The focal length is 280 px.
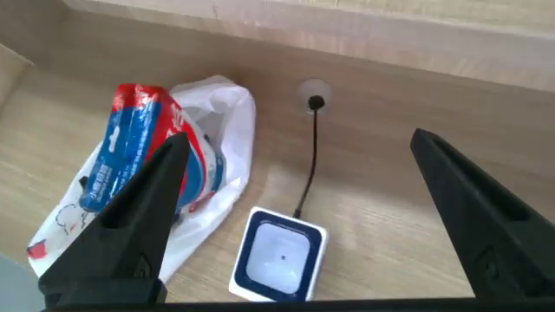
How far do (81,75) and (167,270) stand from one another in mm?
431

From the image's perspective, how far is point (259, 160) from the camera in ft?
1.400

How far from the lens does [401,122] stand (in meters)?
0.408

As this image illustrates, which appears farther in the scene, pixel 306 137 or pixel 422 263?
pixel 306 137

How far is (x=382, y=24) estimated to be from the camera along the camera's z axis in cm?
15.7

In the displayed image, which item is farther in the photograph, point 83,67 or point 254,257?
point 83,67

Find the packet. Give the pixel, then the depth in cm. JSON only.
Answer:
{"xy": [130, 152], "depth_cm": 30.0}

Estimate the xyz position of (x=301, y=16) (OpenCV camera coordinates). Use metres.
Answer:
(0.014, -0.084, 0.171)

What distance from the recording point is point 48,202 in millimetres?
468

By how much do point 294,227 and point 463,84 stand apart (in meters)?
0.322

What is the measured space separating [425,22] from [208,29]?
443 millimetres

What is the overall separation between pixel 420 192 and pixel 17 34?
2.474 feet

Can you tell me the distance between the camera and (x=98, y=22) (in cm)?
58.2

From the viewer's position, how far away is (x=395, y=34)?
0.522 ft

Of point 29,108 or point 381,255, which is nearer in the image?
point 381,255

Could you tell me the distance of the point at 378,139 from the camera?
0.405 m

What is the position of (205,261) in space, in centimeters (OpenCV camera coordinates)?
(-10.1, 15.0, 39.4)

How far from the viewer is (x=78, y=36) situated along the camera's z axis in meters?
0.581
